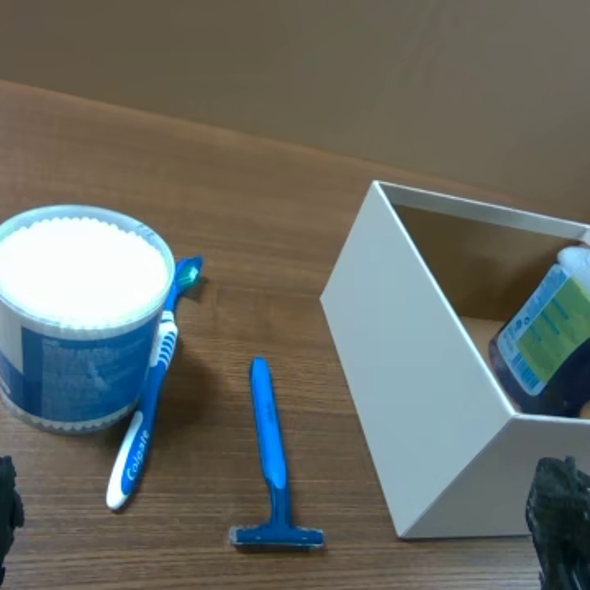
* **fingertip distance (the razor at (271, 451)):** 18 centimeters
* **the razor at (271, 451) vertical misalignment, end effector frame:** 12 centimeters down
